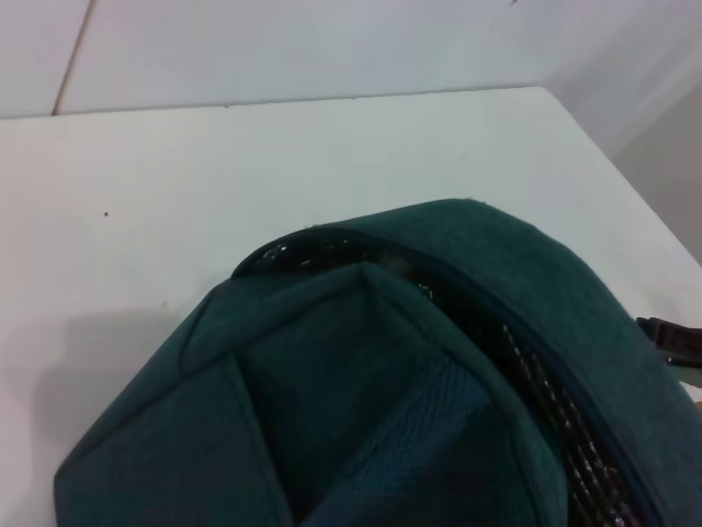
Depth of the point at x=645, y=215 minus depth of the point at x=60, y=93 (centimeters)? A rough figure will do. ~40 cm
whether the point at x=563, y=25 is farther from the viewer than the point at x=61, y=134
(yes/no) Yes
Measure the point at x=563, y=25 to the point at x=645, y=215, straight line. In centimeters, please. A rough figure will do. ~23 cm
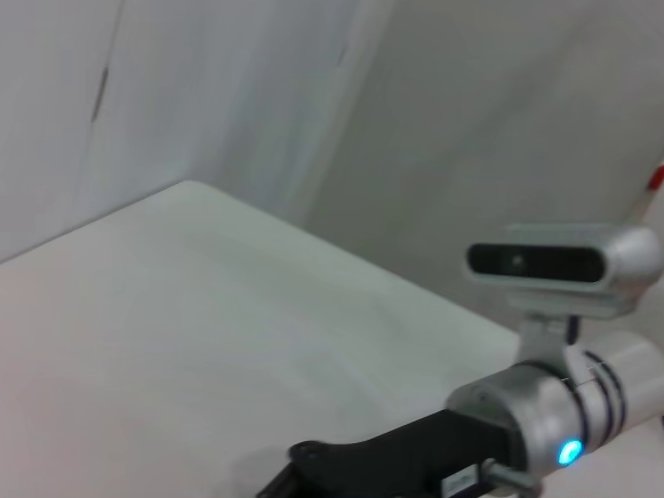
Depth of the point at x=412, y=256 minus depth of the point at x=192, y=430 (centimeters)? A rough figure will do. ~121 cm
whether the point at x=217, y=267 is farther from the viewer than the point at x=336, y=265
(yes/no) No
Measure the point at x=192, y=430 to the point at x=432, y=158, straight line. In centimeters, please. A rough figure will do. ~120 cm
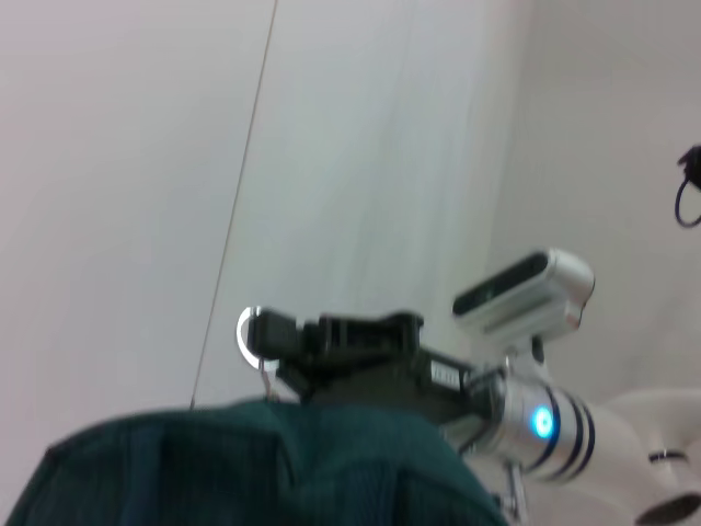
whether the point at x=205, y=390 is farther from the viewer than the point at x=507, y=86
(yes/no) No
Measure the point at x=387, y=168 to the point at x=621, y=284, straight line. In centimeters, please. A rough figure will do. ~83 cm
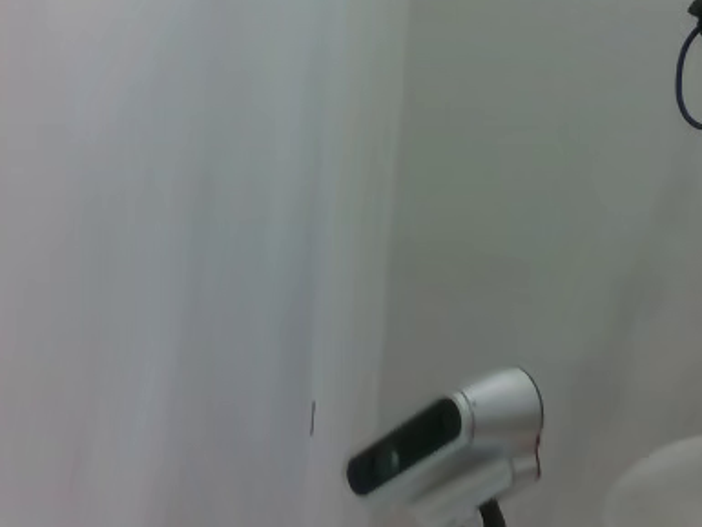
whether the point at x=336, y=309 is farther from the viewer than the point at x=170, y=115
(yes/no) Yes
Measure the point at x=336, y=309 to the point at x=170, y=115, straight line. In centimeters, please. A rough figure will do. ~54 cm
